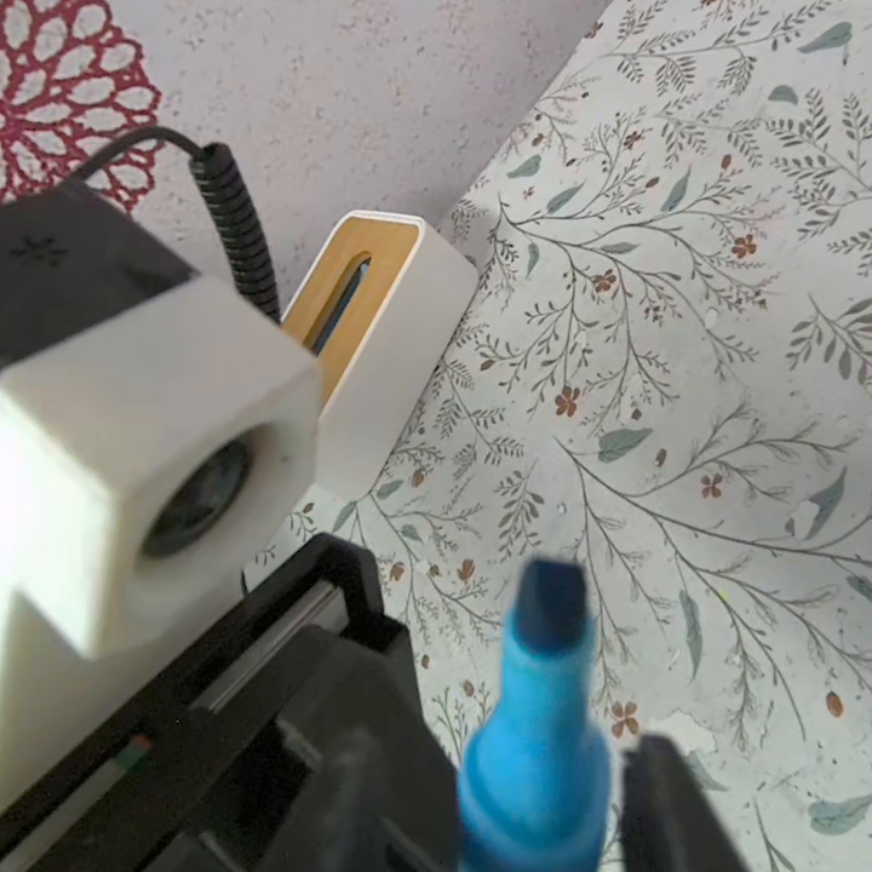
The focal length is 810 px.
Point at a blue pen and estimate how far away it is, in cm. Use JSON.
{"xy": [531, 789], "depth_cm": 7.0}
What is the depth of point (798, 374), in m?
0.38
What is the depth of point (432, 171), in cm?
71.6
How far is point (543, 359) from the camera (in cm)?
49.4
